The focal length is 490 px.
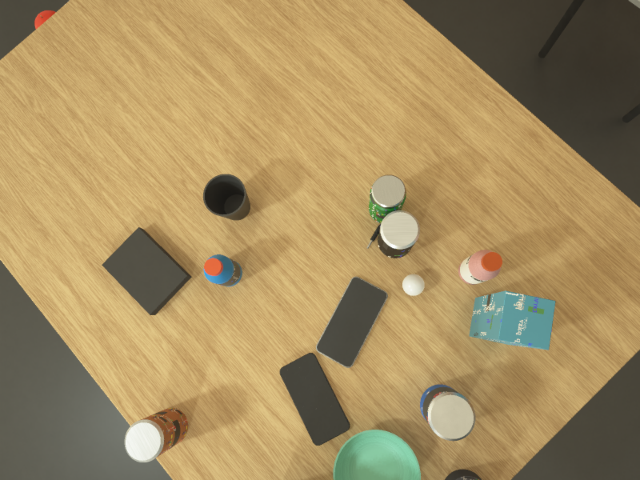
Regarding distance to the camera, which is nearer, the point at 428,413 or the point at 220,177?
the point at 428,413

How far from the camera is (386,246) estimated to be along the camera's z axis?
2.729ft

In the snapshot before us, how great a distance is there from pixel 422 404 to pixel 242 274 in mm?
405

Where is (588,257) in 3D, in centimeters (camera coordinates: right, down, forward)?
(49.4, 3.2, 89.5)

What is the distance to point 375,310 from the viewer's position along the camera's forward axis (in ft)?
2.954

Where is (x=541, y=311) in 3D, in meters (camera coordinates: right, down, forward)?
(0.319, 0.103, 0.701)

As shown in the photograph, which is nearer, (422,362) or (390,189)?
(390,189)

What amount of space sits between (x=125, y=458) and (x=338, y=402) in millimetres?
1165

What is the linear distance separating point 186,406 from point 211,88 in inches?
25.01

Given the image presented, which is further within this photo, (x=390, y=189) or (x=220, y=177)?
(x=220, y=177)

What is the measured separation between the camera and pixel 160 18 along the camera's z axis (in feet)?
3.450

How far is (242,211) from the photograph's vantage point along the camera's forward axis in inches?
35.56

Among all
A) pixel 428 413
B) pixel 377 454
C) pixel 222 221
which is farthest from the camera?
pixel 222 221

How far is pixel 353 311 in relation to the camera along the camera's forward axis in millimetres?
903

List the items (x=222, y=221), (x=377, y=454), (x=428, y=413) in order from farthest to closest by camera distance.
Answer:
(x=222, y=221) → (x=377, y=454) → (x=428, y=413)

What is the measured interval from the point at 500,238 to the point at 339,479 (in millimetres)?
521

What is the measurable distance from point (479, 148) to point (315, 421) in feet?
1.972

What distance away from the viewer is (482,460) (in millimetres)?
850

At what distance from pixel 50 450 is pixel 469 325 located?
1.579m

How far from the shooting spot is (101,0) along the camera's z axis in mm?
1071

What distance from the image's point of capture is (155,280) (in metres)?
0.926

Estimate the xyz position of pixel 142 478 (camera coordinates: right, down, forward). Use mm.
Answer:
(-607, 815, 1665)

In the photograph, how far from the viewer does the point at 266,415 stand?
0.892m
